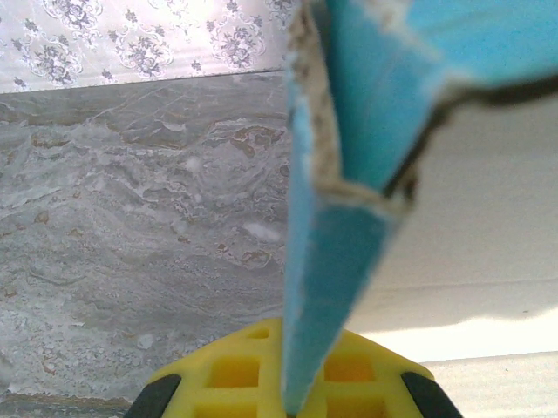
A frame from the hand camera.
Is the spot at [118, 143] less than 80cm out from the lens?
Yes.
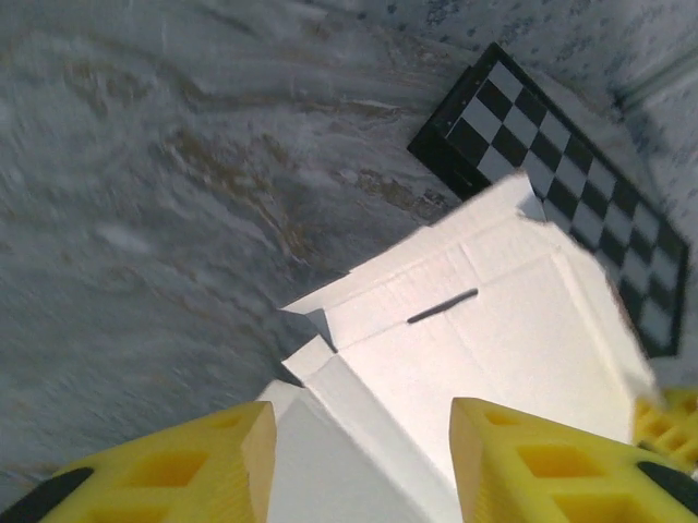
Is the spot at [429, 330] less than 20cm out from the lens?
No.
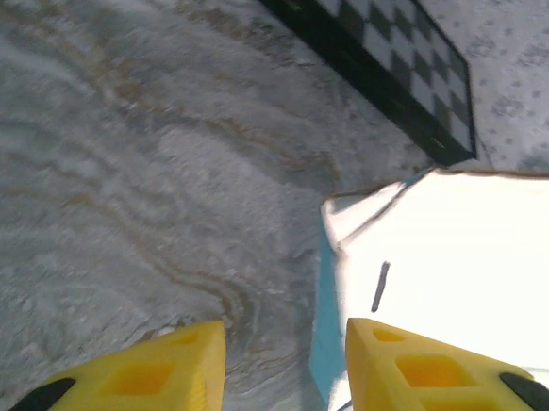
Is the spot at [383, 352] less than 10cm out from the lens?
Yes.
